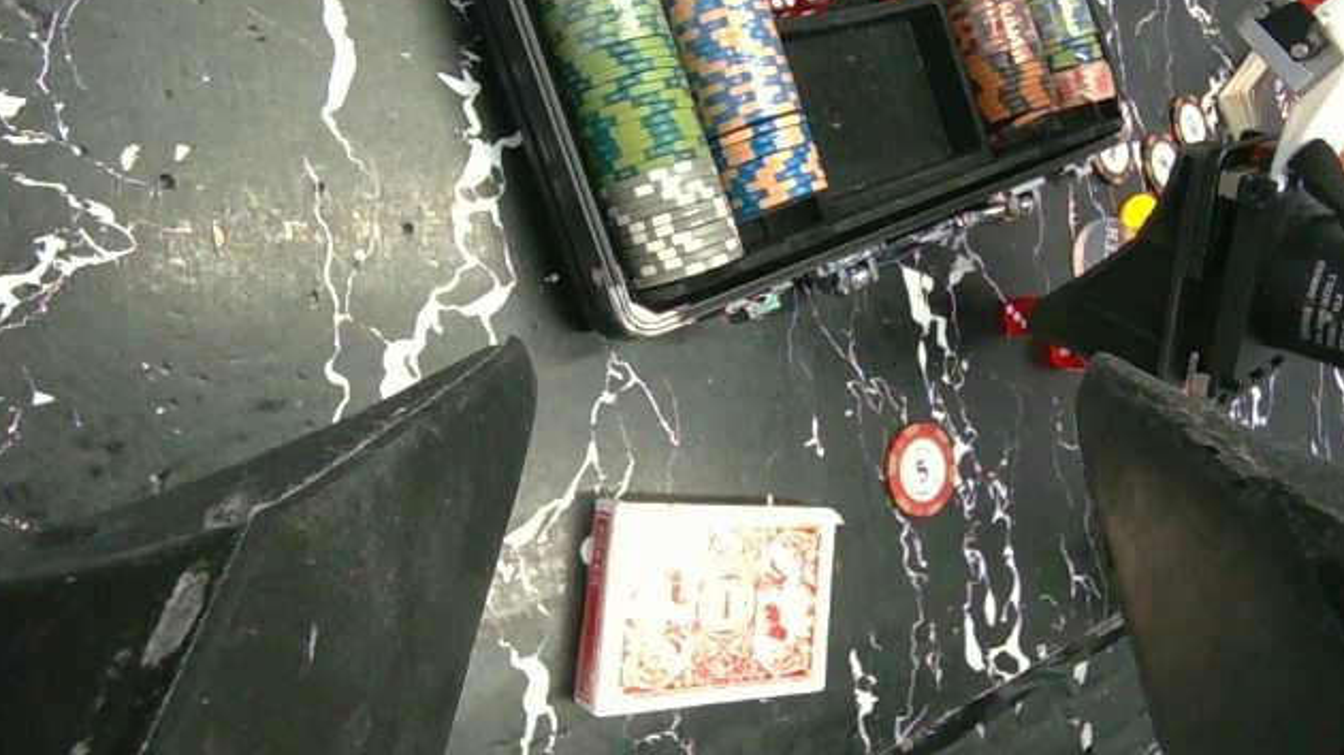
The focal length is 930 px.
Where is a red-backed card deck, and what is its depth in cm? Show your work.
Location: (711, 574)
Opposite edges: (704, 702), (711, 506)
Apparent size = √((711 - 704)² + (702 - 506)²) = 196 px
Actual size ≈ 6.4 cm
Depth = focal length × actual size / apparent size = 930 × 6.4 / 196 = 30.4 cm
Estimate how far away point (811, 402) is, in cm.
37.2
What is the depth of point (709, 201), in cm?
29.4
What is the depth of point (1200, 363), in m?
0.343
